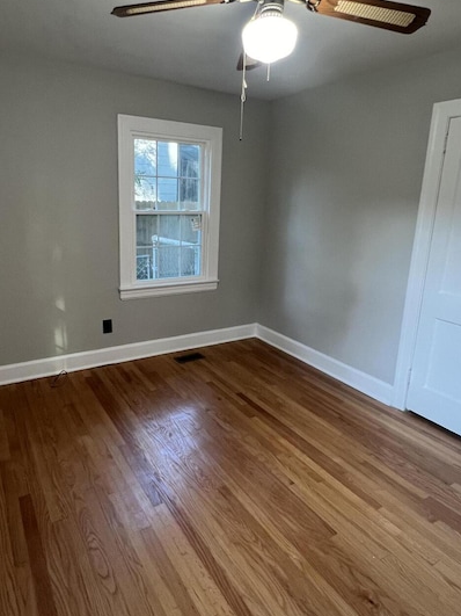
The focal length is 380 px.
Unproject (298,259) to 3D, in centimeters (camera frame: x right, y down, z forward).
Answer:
(64, -49, 366)

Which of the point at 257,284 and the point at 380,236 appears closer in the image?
the point at 380,236

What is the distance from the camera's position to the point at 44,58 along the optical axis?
253 centimetres

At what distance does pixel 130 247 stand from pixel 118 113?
3.61 feet

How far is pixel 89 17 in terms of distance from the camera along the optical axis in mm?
1925

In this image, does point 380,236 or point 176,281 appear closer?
point 380,236

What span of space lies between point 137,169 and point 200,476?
95.9 inches

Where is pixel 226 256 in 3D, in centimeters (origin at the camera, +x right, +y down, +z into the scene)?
(-6, -55, 386)

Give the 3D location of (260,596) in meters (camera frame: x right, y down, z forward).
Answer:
(0.10, 1.10, 1.54)

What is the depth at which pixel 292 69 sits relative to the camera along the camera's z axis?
2.73m

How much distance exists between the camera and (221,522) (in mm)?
1853

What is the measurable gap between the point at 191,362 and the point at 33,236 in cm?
174

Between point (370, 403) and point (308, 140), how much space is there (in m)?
2.29

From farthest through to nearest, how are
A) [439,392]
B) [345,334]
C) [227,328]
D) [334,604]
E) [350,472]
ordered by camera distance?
[227,328] > [345,334] > [439,392] > [350,472] > [334,604]

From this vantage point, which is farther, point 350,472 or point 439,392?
point 439,392

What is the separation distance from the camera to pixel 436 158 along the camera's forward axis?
8.27 feet

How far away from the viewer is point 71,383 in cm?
301

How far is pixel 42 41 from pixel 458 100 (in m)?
2.67

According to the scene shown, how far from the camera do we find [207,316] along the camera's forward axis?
391 centimetres

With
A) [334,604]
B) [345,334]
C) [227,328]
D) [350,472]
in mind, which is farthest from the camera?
[227,328]

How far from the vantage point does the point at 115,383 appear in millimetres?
3067

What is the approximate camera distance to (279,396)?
10.00 ft

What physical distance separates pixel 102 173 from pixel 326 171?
1.90m
